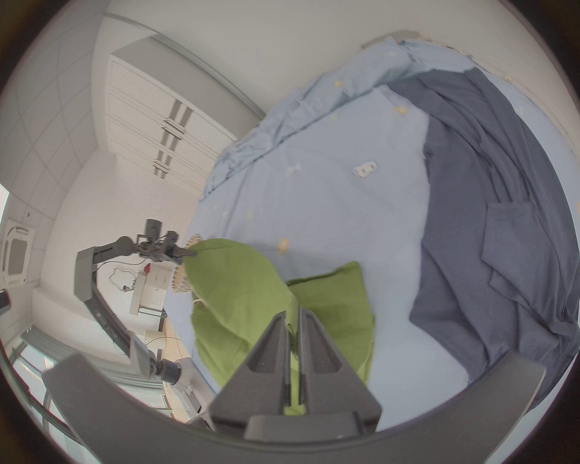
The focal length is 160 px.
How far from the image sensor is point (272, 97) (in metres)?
1.24

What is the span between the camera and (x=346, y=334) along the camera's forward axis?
0.552 ft

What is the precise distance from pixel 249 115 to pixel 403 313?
1834mm

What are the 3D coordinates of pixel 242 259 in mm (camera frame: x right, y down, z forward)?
(-90, 53, 293)

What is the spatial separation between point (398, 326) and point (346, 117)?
0.51 meters

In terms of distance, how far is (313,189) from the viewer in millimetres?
350

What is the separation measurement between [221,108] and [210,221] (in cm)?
110.8

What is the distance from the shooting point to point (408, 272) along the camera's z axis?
16.8 centimetres

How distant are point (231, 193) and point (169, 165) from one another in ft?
5.35

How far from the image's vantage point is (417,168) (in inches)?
8.02

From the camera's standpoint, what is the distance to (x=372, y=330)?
0.16m

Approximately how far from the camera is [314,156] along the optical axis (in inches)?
15.81

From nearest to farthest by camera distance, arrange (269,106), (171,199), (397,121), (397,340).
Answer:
(397,340) → (397,121) → (269,106) → (171,199)

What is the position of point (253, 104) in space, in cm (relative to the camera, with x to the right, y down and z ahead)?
(-36.5, -131.9, 131.5)

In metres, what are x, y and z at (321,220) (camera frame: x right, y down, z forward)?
(0.063, -0.024, 0.300)

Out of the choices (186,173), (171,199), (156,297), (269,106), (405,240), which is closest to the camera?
(405,240)

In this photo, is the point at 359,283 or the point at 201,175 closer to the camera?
the point at 359,283

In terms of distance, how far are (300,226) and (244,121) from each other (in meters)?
1.49

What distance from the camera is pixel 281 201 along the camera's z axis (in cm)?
41.5

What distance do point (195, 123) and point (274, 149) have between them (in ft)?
3.49

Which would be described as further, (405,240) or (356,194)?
(356,194)

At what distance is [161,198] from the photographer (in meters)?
2.02

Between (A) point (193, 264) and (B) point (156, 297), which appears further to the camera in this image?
(B) point (156, 297)
